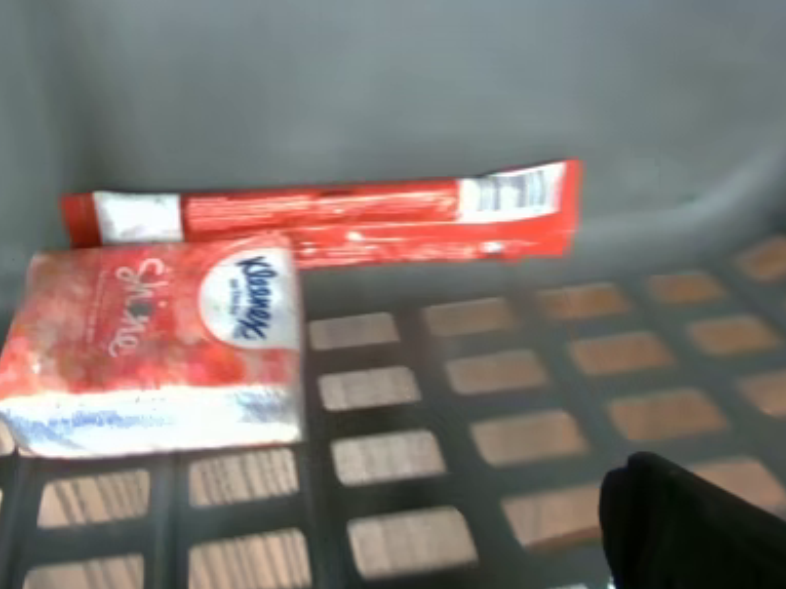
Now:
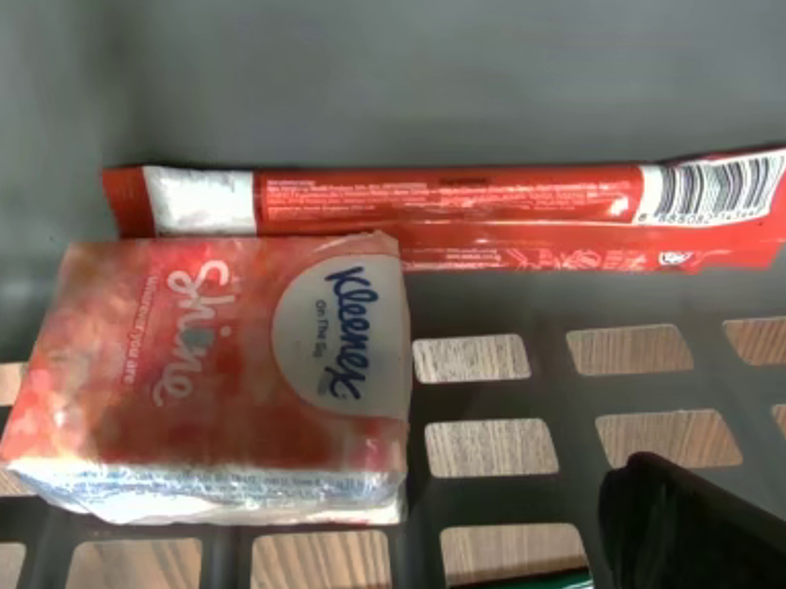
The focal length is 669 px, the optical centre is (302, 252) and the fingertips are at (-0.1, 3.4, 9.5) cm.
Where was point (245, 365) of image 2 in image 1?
[178, 323]
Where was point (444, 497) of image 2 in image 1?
[335, 424]
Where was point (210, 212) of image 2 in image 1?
[146, 225]
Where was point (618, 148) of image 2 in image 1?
[448, 167]
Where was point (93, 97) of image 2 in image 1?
[54, 142]
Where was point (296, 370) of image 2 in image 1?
[217, 324]
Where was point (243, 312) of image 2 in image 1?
[175, 291]
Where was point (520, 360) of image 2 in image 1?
[390, 329]
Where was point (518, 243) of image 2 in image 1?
[380, 240]
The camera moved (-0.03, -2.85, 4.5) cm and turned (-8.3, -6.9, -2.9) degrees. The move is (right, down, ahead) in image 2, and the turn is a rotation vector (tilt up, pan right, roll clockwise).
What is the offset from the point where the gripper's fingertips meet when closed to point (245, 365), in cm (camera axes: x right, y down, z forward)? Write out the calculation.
Match in image 1: (178, 323)
Lens distortion: small
Without the rotation = (178, 323) rotated by (8.3, 6.9, 2.9) degrees = (259, 221)
Shift in y = 221 − 365 = -144 px
Pixels from centre = 221 − 252 = -31 px
Depth = (focal length × move down − pixels from centre × move ahead) / shift = (669 × (-2.85) − (-31) × 4.5) / (-144) = (-1906.65 − (-139.5)) / (-144) = -1767.15 / (-144) = 12.3 cm
Right of the camera = (x − centre x) × depth / focal length = (245 − 302) × 12.3 / 669 = -1.0 cm
Down from the camera = (y − centre y) × depth / focal length = (365 − 252) × 12.3 / 669 = 2.1 cm
From the fingertips = (right, down, depth) − fingertips = (-1.0, 2.1, 12.3) − (-0.1, 3.4, 9.5) = (-0.9, -1.3, 2.8) cm
Would closing now pinch that exact spot? no
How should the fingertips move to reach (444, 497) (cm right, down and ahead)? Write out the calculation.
Match in image 1: (335, 424)
Lens distortion: small
Without the rotation = (335, 424) rotated by (8.3, 6.9, 2.9) degrees = (409, 329)
Shift in y = 329 − 497 = -168 px
Pixels from centre = 329 − 252 = 77 px
Depth = (focal length × move down − pixels from centre × move ahead) / shift = (669 × (-2.85) − 77 × 4.5) / (-168) = (-1906.65 − 346.5) / (-168) = -2253.15 / (-168) = 13.4 cm
Right of the camera = (x − centre x) × depth / focal length = (444 − 302) × 13.4 / 669 = 2.8 cm
Down from the camera = (y − centre y) × depth / focal length = (497 − 252) × 13.4 / 669 = 4.9 cm
From the fingertips = (right, down, depth) − fingertips = (2.8, 4.9, 13.4) − (-0.1, 3.4, 9.5) = (2.9, 1.5, 3.9) cm
Would closing now pinch that exact spot? no
